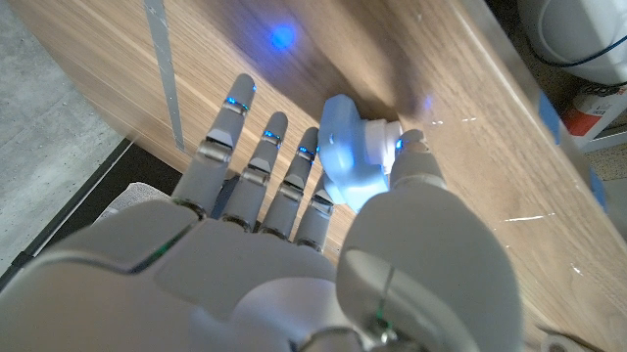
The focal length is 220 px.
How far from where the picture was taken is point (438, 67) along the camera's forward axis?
11.5 centimetres

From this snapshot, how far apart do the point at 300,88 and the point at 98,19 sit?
0.225 meters

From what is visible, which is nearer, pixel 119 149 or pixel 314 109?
pixel 314 109

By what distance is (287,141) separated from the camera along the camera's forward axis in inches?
9.50

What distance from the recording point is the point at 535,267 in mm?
222

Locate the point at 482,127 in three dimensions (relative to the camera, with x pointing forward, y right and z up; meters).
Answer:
(0.130, 0.104, 0.030)

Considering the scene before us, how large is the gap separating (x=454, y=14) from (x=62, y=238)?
2.690 feet

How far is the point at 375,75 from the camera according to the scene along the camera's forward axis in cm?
13.4

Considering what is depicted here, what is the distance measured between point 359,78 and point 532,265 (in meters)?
0.255

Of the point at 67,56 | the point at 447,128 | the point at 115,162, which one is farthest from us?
the point at 115,162

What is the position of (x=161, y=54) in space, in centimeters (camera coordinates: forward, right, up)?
(21.7, -14.8, 11.8)

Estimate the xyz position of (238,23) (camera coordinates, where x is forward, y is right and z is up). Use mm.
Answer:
(149, -48, 100)

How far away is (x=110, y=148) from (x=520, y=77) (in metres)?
0.931

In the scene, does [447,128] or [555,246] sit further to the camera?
[555,246]

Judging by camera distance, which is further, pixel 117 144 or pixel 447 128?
pixel 117 144

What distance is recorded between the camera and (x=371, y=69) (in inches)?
5.21

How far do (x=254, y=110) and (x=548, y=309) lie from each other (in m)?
0.439

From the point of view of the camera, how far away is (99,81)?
0.359 m

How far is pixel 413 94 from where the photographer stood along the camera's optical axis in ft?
0.434

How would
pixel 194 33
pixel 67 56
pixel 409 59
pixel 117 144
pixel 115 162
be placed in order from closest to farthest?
1. pixel 409 59
2. pixel 194 33
3. pixel 67 56
4. pixel 115 162
5. pixel 117 144

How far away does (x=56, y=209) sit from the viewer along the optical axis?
620 mm

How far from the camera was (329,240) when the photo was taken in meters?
0.514

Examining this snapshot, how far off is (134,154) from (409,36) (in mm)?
770
